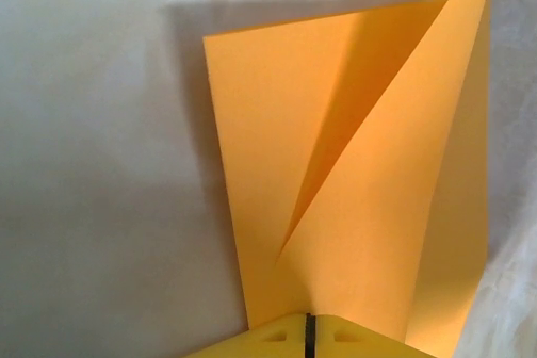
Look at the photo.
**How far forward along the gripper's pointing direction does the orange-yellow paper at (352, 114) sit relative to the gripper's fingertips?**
1.6 cm

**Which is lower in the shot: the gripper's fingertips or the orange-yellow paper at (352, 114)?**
the gripper's fingertips

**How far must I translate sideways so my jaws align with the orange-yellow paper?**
0.9 cm to the right

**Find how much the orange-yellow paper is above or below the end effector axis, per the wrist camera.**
4.6 cm up

